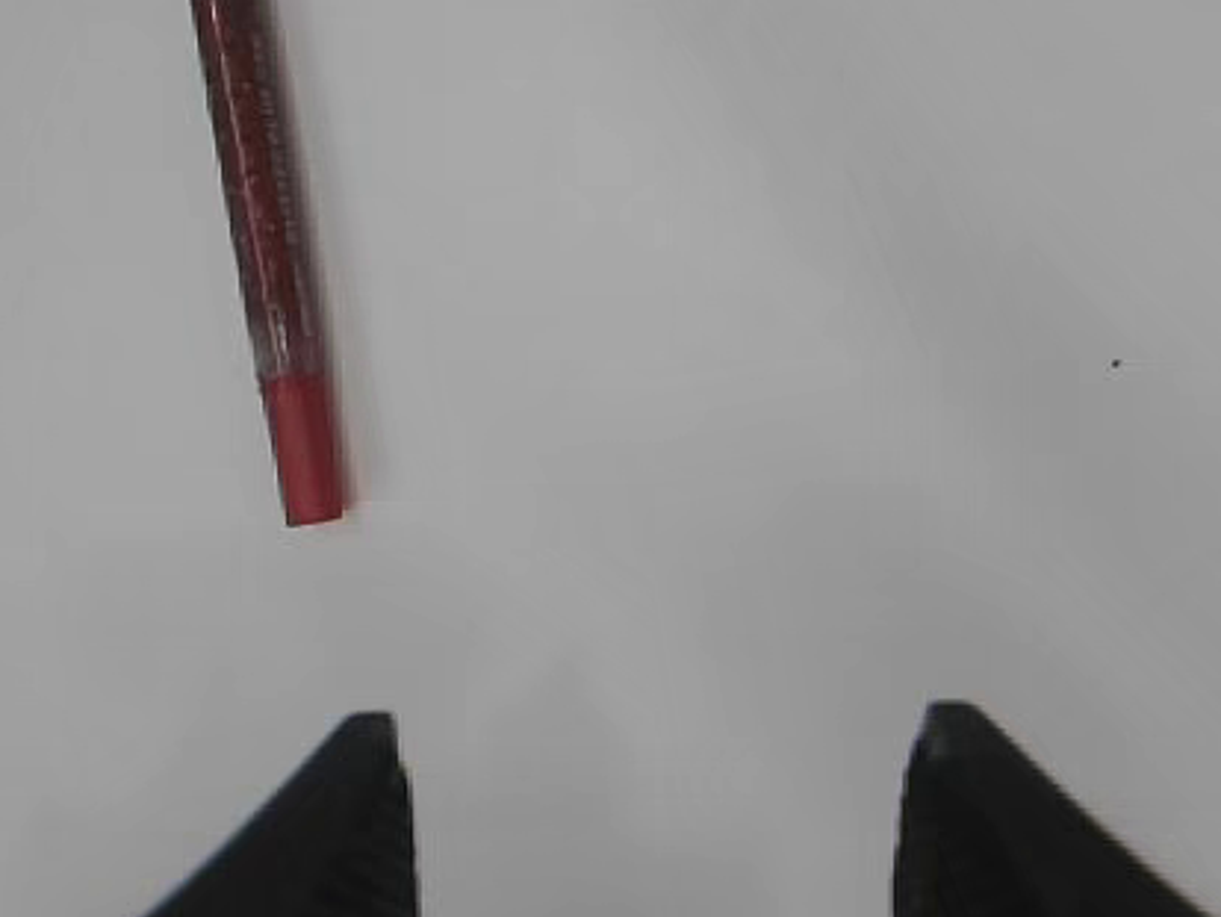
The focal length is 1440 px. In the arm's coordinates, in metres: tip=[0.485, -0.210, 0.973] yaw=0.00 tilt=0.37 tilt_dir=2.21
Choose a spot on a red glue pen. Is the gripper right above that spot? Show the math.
Red glue pen: pixel (269, 222)
Spot straight below the gripper: (834, 452)
Gap right in the picture ~ -0.121 m
Gap up in the picture ~ 0.048 m
Picture right, in the arm's axes = (cos(yaw), sin(yaw)) = (cos(0.00), sin(0.00)) = (1.000, 0.000)
Picture up, in the arm's axes = (-sin(yaw), cos(yaw)) = (0.000, 1.000)
Move = gap right * picture right + gap up * picture up = -0.121 * (1.000, 0.000) + 0.048 * (0.000, 1.000) = (-0.121, 0.048) m
Target = tip + move = (0.485, -0.210) + (-0.121, 0.048) = (0.364, -0.162) m
Length of the move = sqrt((-0.121)**2 + 0.048**2) = 0.130 m
Lined up (within 0.02 m)? 0.130 >= 0.02, so no
